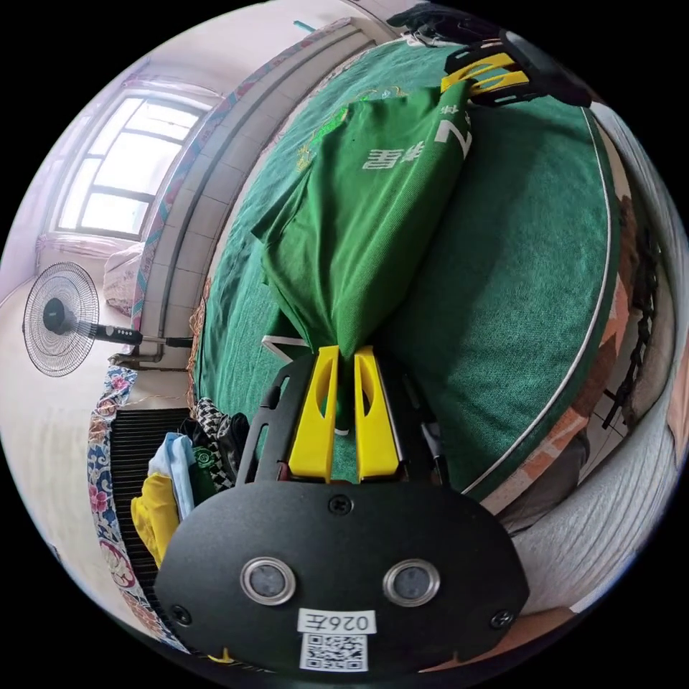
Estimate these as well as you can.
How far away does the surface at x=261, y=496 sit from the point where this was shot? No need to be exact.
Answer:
47 millimetres
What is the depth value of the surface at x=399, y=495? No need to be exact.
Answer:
48 millimetres
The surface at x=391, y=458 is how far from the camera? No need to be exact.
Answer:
66 millimetres
